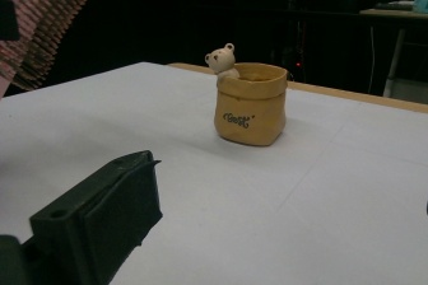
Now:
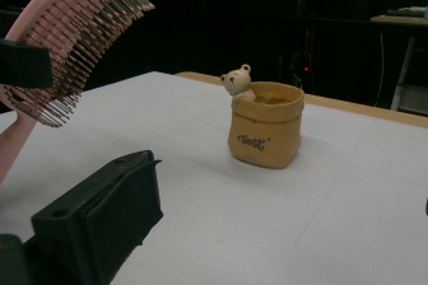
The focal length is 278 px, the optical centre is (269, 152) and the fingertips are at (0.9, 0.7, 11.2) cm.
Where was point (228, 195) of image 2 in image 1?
[214, 170]
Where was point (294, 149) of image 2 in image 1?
[279, 128]
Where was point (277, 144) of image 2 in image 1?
[261, 121]
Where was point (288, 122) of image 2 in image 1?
[272, 99]
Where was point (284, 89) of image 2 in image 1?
[269, 70]
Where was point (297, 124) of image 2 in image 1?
[281, 101]
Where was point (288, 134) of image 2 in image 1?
[272, 111]
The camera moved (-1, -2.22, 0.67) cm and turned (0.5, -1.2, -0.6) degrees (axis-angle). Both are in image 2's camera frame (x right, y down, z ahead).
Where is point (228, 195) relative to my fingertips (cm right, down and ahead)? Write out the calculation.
Same point in image 1: (214, 170)
Lens distortion: small
With the camera's turn undone = (214, 170) rotated by (-0.5, 1.2, 0.6) degrees = (220, 172)
Parallax in y = 172 - 195 = -23 px
Pixels from centre = 172 - 152 = 20 px
Depth = (focal length * move down - pixels from centre * move ahead) / parallax = (278 * (-2.22) - 20 * 0.67) / (-23) = (-617.16 - 13.4) / (-23) = -630.56 / (-23) = 27.4 cm
Right of the camera = (x - centre x) * depth / focal length = (228 - 269) * 27.4 / 278 = -4.0 cm
Down from the camera = (y - centre y) * depth / focal length = (195 - 152) * 27.4 / 278 = 4.2 cm
Offset = (right, down, depth) - fingertips = (-4.0, 4.2, 27.4) - (0.9, 0.7, 11.2) = (-4.9, 3.5, 16.2) cm
Between the fingers? no
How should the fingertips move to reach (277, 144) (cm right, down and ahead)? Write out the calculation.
Same point in image 1: (261, 121)
Lens distortion: small
With the camera's turn undone = (261, 121) rotated by (-0.5, 1.2, 0.6) degrees = (267, 123)
Parallax in y = 123 - 144 = -21 px
Pixels from centre = 123 - 152 = -29 px
Depth = (focal length * move down - pixels from centre * move ahead) / parallax = (278 * (-2.22) - (-29) * 0.67) / (-21) = (-617.16 - (-19.43)) / (-21) = -597.73 / (-21) = 28.5 cm
Right of the camera = (x - centre x) * depth / focal length = (277 - 269) * 28.5 / 278 = 0.8 cm
Down from the camera = (y - centre y) * depth / focal length = (144 - 152) * 28.5 / 278 = -0.8 cm
Offset = (right, down, depth) - fingertips = (0.8, -0.8, 28.5) - (0.9, 0.7, 11.2) = (-0.1, -1.5, 17.3) cm
Between the fingers? no
